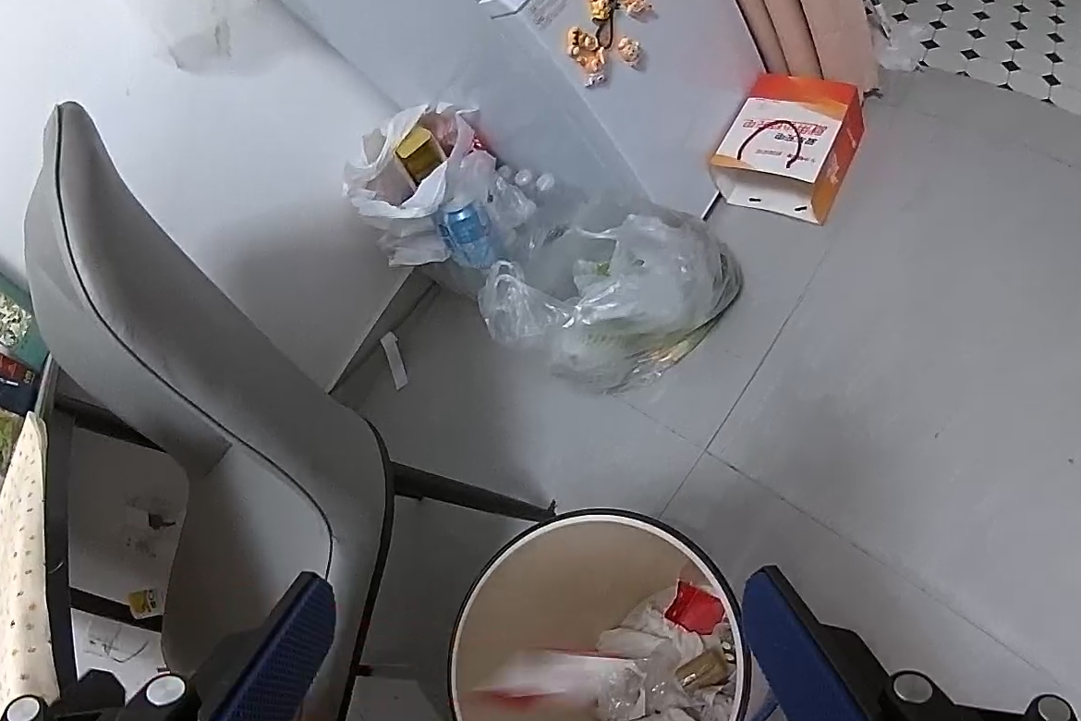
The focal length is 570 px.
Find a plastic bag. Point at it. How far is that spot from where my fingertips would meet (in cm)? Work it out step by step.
Where the fingertips would meet: at (540, 572), depth ≈ 12.9 cm
Plastic bag: at (656, 276), depth ≈ 74.1 cm
Forward = object depth - fingertip depth = 74.1 - 12.9 = 61.2 cm
Right of the fingertips ≈ 16.1 cm
Down from the fingertips ≈ -22.5 cm
Straight-line distance = √(forward² + right² + down²) = √(61.2² + 16.1² + (-22.5)²) = 67.2 cm
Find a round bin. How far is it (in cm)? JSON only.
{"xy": [574, 573], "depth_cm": 49.8}
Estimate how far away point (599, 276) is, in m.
0.836
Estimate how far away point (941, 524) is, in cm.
59.5
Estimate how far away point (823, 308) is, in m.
0.797
